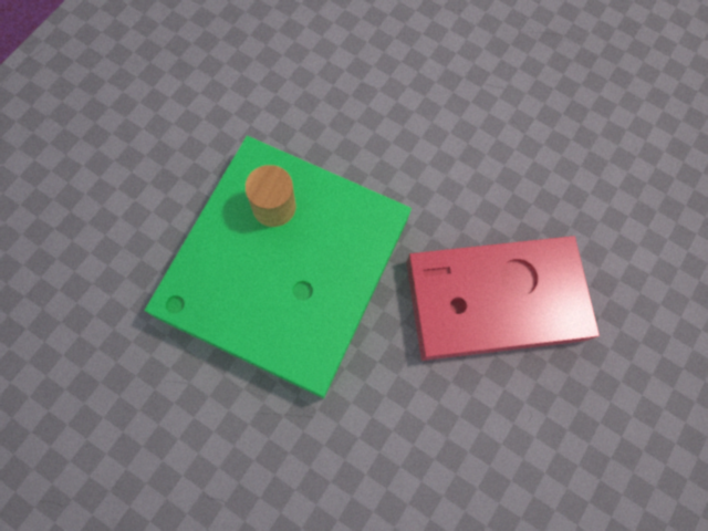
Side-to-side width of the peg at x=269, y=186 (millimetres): 32
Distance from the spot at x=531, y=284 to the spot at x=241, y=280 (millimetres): 212
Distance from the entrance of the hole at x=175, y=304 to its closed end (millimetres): 5
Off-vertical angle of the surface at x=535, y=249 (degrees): 90
